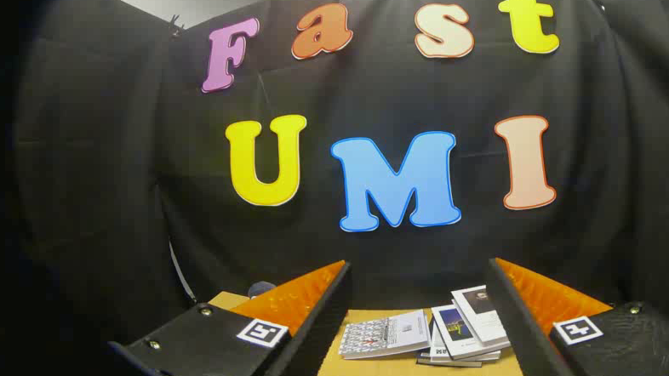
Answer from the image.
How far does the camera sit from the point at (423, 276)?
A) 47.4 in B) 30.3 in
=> B)
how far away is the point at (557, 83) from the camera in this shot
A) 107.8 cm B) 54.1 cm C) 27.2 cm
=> B)
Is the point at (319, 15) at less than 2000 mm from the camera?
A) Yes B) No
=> A)
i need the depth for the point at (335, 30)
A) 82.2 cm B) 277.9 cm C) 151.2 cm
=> A)
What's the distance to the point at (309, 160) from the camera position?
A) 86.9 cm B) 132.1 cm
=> A)
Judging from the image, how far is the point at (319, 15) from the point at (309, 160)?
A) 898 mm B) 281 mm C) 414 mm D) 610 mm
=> D)
